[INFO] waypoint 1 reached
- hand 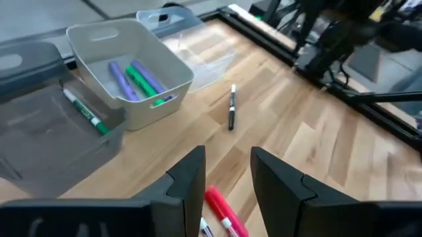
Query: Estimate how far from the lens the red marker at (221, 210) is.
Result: 0.311 m
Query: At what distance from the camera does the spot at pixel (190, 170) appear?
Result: 0.076 m
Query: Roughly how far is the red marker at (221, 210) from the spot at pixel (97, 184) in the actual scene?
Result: 0.177 m
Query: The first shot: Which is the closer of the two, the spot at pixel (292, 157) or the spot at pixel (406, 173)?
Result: the spot at pixel (292, 157)
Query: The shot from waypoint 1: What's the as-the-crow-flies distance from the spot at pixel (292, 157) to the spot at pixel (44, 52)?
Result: 0.468 m
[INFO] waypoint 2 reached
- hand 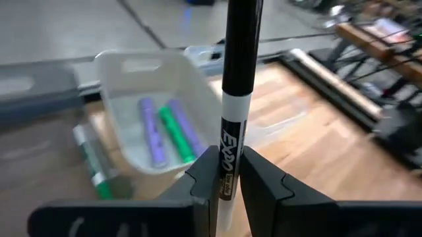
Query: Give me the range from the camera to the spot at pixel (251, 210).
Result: 0.084 m
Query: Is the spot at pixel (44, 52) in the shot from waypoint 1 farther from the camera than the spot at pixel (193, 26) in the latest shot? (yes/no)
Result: no
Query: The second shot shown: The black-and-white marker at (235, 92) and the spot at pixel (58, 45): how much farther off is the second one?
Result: 1.791 m
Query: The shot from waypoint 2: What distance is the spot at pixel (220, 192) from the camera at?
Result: 0.101 m
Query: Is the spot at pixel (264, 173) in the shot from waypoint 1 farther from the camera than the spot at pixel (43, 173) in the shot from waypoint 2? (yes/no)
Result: no
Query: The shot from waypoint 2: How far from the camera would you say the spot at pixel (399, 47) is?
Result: 1.439 m
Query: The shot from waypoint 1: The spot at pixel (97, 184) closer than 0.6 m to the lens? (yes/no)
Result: yes
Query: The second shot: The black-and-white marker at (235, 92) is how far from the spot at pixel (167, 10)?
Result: 3.550 m
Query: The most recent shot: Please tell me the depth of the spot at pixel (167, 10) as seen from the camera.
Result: 3.158 m
